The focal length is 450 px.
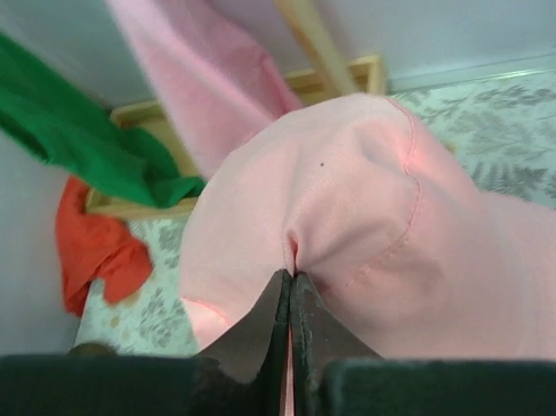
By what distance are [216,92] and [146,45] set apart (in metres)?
0.054

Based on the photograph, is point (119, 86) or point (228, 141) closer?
point (228, 141)

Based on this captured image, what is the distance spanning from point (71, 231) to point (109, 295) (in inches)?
5.90

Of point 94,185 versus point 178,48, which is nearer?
point 178,48

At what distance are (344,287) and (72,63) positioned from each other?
2.691ft

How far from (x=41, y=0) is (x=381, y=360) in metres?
0.803

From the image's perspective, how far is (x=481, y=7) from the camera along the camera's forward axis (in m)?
0.576

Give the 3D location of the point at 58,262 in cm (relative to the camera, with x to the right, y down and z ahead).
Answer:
(-42.3, 10.6, 86.9)

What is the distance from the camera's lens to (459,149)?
2.047 ft

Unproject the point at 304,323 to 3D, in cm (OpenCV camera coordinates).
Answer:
(0.6, 2.5, 9.8)

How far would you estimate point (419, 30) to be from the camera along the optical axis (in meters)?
0.629

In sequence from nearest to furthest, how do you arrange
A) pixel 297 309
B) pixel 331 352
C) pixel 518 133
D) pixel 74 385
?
pixel 74 385 < pixel 331 352 < pixel 297 309 < pixel 518 133

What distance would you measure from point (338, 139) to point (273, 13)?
1.778 ft

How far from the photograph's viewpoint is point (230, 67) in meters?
0.630

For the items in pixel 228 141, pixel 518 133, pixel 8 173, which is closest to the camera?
pixel 228 141

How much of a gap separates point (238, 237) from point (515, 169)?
541 millimetres

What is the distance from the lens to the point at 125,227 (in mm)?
849

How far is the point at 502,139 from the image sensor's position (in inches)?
23.66

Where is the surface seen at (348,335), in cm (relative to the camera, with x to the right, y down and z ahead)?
(1.5, 2.6, 9.1)

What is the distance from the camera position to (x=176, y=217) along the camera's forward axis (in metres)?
0.806

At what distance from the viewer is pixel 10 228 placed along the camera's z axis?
0.787 meters

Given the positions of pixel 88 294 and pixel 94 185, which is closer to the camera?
pixel 94 185

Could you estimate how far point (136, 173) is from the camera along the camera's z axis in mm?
670
